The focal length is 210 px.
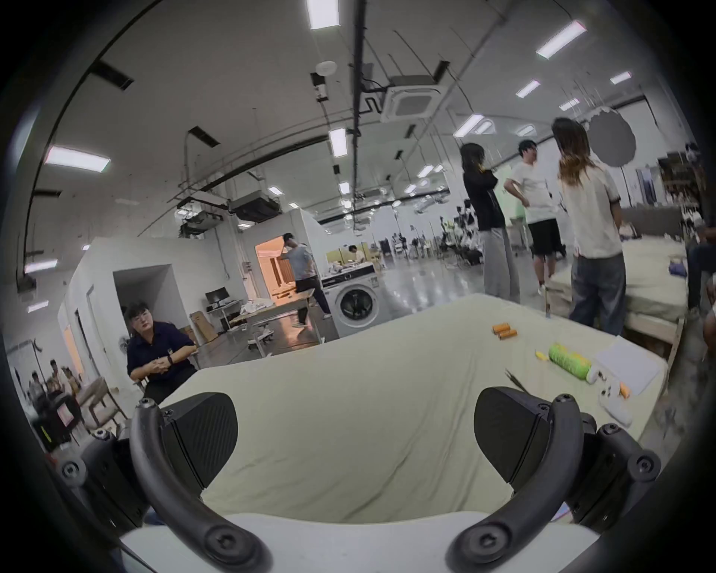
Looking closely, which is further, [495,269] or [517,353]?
[495,269]

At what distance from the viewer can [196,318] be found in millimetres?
4587

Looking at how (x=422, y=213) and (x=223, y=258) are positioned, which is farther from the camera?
(x=422, y=213)

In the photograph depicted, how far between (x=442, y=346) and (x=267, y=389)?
756 mm

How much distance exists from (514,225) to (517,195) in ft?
10.188

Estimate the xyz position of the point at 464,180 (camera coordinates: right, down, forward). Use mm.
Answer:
(956, -966, 1614)

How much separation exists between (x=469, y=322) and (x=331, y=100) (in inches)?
248.51

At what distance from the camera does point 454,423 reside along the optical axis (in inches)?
15.80

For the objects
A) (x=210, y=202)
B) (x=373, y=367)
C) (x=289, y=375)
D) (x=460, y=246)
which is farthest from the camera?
(x=460, y=246)

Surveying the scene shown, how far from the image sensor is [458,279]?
12.715 ft

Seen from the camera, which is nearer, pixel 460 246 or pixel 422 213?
pixel 460 246

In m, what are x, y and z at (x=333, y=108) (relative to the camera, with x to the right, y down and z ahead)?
(-0.703, -5.050, 4.586)

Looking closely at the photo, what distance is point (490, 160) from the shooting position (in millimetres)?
6355

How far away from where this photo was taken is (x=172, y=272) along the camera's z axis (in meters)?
4.179

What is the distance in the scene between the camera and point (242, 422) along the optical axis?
0.592 m

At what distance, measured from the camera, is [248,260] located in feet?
22.459

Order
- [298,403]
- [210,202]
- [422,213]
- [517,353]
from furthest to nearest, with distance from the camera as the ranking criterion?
[422,213], [210,202], [298,403], [517,353]

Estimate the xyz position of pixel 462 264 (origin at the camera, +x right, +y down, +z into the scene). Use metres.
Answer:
(2.693, -0.577, 5.031)

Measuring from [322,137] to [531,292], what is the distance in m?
4.955

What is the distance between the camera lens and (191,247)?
5031 millimetres

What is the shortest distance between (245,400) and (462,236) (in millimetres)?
6124

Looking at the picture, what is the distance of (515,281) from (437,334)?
54.49 inches

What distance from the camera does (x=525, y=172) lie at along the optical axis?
1.547 metres
